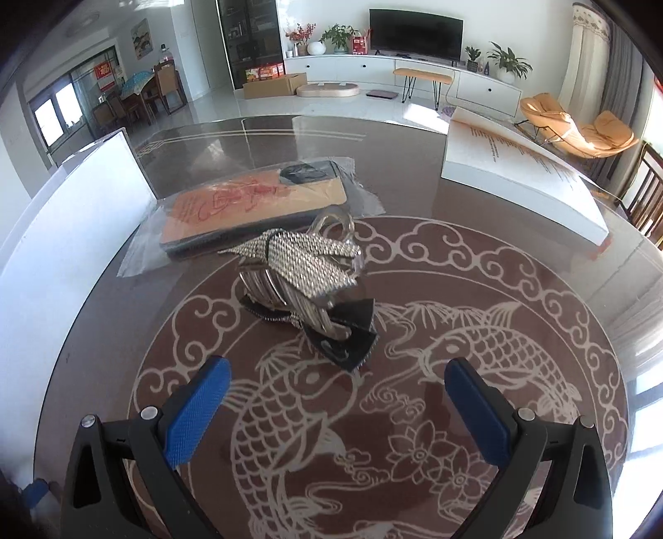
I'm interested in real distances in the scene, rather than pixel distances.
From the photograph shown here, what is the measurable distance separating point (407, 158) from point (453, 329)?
187 mm

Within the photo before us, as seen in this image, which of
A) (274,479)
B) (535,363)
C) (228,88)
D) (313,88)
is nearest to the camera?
(274,479)

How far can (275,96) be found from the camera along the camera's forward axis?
6.895 feet

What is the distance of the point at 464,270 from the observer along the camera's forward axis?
0.506 feet

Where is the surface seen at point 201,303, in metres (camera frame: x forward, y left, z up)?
(0.151, 0.089, -0.013)

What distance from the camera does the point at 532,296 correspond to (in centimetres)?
13.9

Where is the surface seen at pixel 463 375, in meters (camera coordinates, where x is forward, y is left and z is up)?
(0.090, -0.052, -0.037)

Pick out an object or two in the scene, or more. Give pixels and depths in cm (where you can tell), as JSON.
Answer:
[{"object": "rhinestone bow", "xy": [307, 261], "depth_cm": 10.4}, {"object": "clear bag", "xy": [249, 207]}, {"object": "large white box", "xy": [521, 183], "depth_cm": 17.6}, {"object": "koi-patterned glass table", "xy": [545, 377]}, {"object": "black bow", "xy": [349, 338], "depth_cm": 10.7}]

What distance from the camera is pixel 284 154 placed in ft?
0.825

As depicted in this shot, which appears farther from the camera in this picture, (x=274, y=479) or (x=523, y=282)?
(x=523, y=282)

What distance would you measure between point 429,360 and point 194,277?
0.533ft

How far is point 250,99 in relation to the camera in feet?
7.161

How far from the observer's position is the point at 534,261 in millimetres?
155

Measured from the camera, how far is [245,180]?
20.7 cm

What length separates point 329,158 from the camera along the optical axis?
23.7 centimetres

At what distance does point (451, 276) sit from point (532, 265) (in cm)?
7.8

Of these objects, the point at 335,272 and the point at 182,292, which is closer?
the point at 335,272
